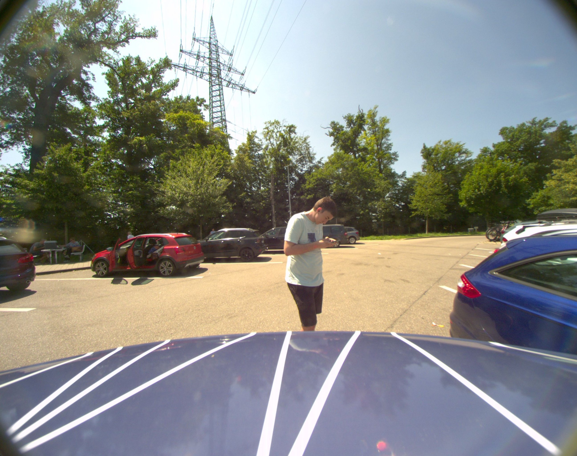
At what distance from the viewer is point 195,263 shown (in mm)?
7399

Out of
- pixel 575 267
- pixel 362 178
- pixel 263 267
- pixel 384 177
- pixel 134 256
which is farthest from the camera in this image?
pixel 384 177

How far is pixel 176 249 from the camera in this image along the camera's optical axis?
6998 millimetres

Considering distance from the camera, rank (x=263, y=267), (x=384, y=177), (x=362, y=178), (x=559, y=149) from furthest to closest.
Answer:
(x=559, y=149)
(x=384, y=177)
(x=362, y=178)
(x=263, y=267)

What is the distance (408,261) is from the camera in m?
8.99

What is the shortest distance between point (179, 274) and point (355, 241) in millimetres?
13645

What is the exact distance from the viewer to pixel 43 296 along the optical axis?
5.63m

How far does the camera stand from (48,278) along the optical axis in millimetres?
7856

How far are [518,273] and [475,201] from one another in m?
32.0

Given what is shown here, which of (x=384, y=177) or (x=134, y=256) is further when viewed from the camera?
(x=384, y=177)

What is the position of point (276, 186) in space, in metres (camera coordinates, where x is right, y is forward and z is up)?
(-1.88, 28.79, 6.14)

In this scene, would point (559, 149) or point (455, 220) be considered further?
point (559, 149)

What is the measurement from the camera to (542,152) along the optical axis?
44562 mm

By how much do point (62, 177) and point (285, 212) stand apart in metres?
19.9

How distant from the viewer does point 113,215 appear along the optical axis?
2094 cm

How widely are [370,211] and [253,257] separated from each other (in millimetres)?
23664

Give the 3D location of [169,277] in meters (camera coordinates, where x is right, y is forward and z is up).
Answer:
(-4.43, 7.51, -1.73)

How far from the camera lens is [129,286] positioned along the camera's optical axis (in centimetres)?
639

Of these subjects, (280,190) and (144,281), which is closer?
(144,281)

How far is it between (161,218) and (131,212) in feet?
11.6

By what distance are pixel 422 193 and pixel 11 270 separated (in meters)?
33.2

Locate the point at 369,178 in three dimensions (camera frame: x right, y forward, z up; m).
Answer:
(11.65, 29.46, 7.58)

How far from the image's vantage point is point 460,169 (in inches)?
1516
